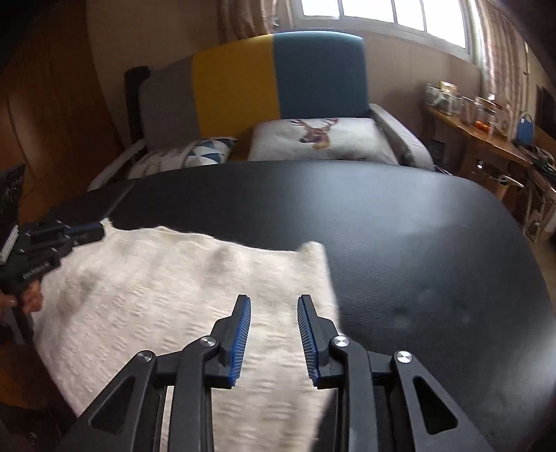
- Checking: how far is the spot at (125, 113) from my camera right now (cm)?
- ~101.6cm
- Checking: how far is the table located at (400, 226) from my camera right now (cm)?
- ~23.8cm
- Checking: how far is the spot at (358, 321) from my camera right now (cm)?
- ~17.2cm
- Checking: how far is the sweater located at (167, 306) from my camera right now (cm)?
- ~18.6cm
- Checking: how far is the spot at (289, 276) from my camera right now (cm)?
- ~20.5cm
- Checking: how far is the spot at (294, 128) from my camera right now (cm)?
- ~64.3cm
